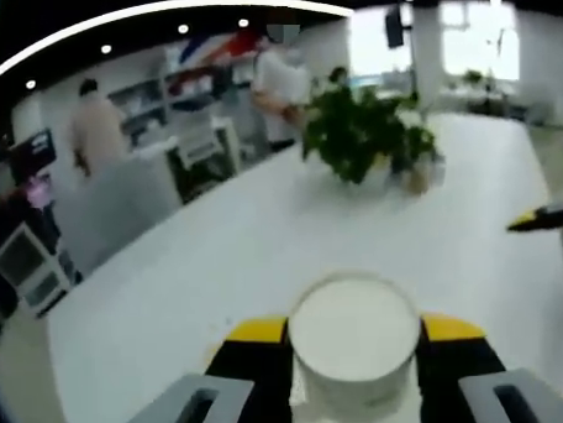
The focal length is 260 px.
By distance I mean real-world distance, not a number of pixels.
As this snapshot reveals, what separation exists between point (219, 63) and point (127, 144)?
2.471 m

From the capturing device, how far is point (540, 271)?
0.319 metres

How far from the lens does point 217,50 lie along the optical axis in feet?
15.853

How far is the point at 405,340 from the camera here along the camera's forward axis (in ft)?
0.246

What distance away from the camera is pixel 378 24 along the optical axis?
4.249 meters

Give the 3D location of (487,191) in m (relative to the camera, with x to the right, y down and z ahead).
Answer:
(0.603, -0.060, 0.607)

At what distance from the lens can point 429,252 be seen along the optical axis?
1.581 ft

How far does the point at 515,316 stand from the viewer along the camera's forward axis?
0.280 metres

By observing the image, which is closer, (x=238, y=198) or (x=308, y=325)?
(x=308, y=325)

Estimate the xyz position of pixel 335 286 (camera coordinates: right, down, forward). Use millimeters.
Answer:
(21, 31, 104)

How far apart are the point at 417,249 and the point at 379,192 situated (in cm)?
28.6

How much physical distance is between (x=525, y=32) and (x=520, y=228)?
17.509 feet

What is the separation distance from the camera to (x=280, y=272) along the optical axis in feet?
1.832

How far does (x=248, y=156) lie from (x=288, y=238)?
4.297 feet

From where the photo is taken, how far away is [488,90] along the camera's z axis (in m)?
2.026

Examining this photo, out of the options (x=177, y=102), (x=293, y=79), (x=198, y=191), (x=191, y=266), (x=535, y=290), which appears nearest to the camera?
(x=535, y=290)

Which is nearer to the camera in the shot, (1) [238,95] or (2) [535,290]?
(2) [535,290]

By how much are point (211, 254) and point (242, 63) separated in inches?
217.32

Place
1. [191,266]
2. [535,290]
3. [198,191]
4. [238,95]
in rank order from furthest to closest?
[238,95]
[198,191]
[191,266]
[535,290]

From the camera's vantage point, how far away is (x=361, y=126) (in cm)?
61.2

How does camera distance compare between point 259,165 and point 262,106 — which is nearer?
point 259,165

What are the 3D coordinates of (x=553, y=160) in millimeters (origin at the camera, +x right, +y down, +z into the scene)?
(3212, -631, 1839)

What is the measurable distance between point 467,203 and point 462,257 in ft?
0.761
